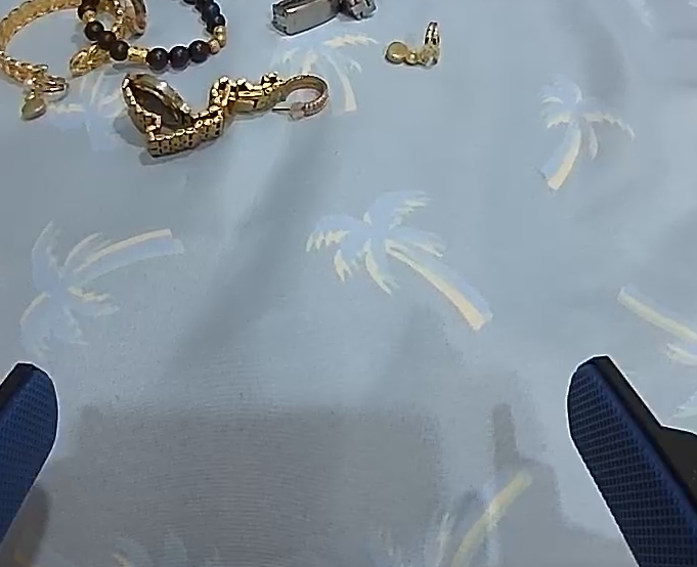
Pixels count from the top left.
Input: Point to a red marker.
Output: Not found
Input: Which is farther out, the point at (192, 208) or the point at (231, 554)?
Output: The point at (192, 208)
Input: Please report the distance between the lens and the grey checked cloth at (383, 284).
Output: Not found
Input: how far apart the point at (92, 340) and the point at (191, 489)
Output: Around 51 mm
